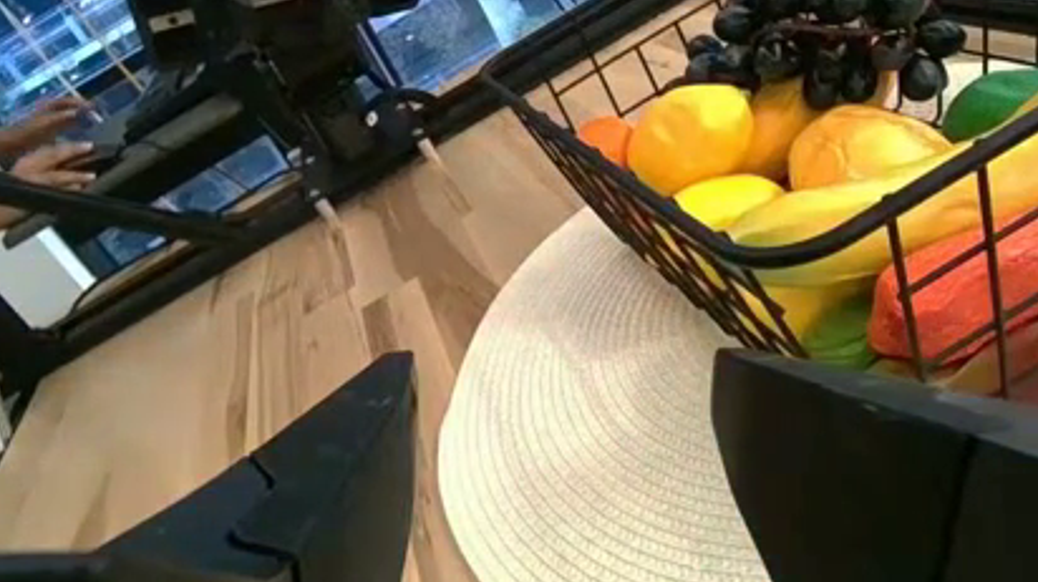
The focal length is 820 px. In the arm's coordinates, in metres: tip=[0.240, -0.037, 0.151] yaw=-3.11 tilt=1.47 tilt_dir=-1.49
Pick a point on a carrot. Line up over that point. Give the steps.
Carrot: pixel (951, 303)
Spot straight below the gripper: below the picture
Error right in the picture ~ 0.087 m
Error up in the picture ~ 0.122 m
Picture right, in the arm's axes = (cos(yaw), sin(yaw)) = (cos(-3.11), sin(-3.11)) = (-1.000, -0.032)
Picture up, in the arm's axes = (-sin(yaw), cos(yaw)) = (0.032, -1.000)
Move = error right * picture right + error up * picture up = 0.087 * (-1.000, -0.032) + 0.122 * (0.032, -1.000) = (-0.083, -0.125) m
Goal = tip + move = (0.240, -0.037) + (-0.083, -0.125) = (0.157, -0.162) m
Length of the move = sqrt((-0.083)**2 + (-0.125)**2) = 0.150 m
Lined up to begin with (within 0.02 m)? 0.150 >= 0.02, so no
